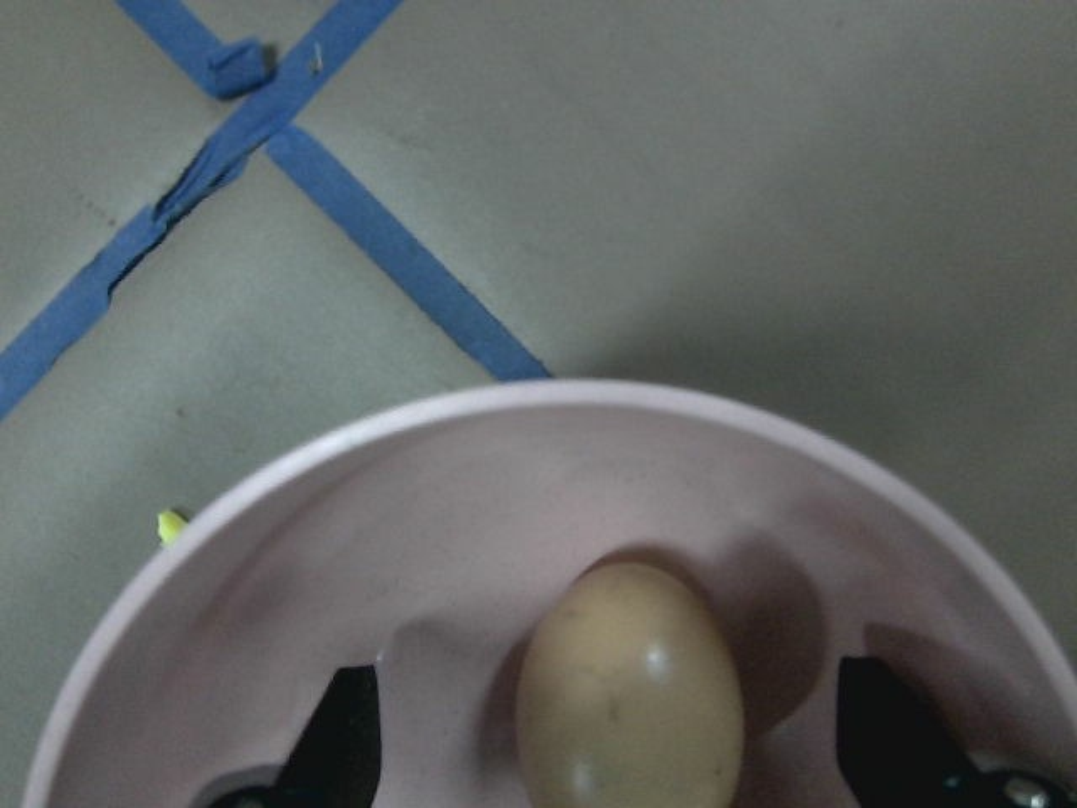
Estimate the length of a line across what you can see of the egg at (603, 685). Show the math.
Actual size ≈ 4.0 cm
Edge pixels: (519, 685), (737, 685)
Size in the image = 737 − 519 = 218 px
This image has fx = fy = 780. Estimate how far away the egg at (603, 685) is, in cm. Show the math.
Distance = focal length × actual size ÷ size in the image = 780 × 4.0 ÷ 218 = 14.3 cm
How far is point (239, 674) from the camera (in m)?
0.141
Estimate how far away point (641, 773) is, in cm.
13.3
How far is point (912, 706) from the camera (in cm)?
12.6
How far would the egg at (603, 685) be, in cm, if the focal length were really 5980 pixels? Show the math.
Distance = focal length × actual size ÷ size in the image = 5980 × 4.0 ÷ 218 = 109.7 cm
